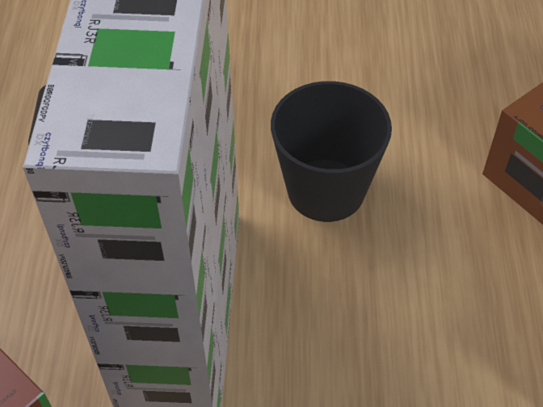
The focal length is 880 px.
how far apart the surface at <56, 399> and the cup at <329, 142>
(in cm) 27.2
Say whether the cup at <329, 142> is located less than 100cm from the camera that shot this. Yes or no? yes
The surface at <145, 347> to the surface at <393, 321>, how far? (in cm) 21.6
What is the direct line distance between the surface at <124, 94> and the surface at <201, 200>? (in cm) 7.5
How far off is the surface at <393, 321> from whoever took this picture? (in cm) 60.6
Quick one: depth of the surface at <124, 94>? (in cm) 35.3
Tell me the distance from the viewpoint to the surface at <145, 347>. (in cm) 44.9
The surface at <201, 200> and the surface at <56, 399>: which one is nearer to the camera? surface at <201, 200>
